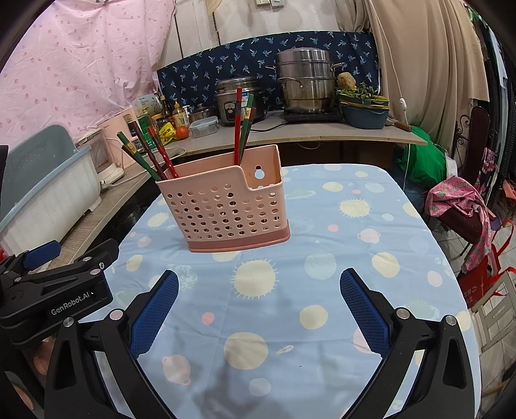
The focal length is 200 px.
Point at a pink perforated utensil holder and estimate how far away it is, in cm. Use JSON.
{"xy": [224, 207], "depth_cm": 28.7}
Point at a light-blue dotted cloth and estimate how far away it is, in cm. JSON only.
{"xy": [258, 335], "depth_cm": 21.3}
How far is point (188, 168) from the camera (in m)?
0.314
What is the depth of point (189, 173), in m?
0.319
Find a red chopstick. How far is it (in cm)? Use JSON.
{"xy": [239, 91], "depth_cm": 23.2}
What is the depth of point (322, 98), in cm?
76.5
